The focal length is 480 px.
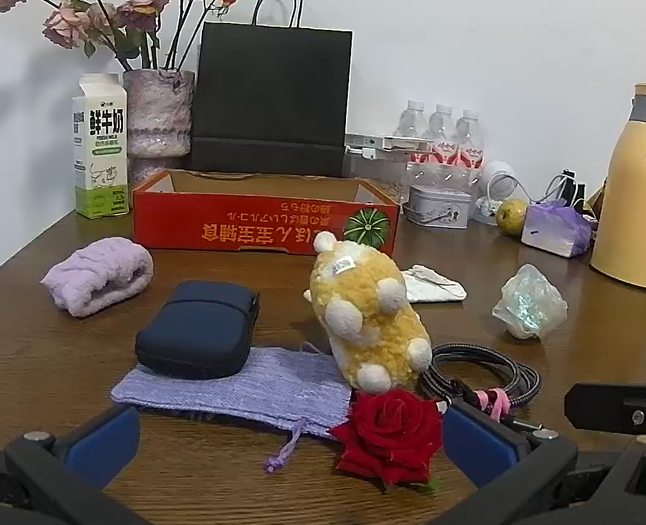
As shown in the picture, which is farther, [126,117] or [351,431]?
[126,117]

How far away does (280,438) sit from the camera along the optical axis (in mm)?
248

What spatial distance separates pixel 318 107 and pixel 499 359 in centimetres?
55.4

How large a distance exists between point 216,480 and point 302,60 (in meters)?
0.686

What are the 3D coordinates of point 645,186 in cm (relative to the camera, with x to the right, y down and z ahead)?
(48.0, -11.8, 58.3)

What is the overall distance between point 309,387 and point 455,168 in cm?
73.1

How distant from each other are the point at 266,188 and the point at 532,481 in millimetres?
730

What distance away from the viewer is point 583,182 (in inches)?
40.45

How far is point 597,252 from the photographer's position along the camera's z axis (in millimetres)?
673

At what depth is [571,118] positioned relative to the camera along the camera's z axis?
0.974 metres

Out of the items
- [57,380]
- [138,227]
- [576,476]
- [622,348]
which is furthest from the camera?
[138,227]

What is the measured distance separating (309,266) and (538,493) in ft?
1.578

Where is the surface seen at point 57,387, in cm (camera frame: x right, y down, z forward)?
(-17.0, 7.9, 26.4)

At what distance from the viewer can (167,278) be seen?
470mm

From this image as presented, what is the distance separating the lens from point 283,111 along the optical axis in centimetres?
75.9

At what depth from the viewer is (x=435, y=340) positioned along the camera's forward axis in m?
0.388

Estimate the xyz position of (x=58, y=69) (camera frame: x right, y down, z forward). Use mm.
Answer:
(-494, -376, 750)

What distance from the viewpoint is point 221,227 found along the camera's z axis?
0.558 metres

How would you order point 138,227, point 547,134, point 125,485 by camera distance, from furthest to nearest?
point 547,134 → point 138,227 → point 125,485

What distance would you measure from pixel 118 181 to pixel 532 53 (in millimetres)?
883

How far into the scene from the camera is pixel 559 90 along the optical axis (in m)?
0.947

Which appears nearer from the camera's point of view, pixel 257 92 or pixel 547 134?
pixel 257 92

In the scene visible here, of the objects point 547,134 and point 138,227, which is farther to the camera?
point 547,134
